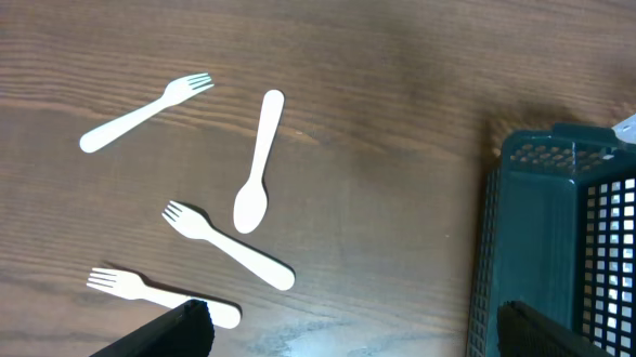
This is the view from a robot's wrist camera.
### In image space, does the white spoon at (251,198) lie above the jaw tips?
yes

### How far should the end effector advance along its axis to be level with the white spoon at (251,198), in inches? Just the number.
10.5

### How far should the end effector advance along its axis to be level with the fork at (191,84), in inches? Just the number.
13.4

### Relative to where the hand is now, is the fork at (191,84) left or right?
left

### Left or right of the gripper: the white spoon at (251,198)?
left

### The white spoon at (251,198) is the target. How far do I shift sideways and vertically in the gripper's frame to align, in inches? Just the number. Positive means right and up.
-4.1, -3.8

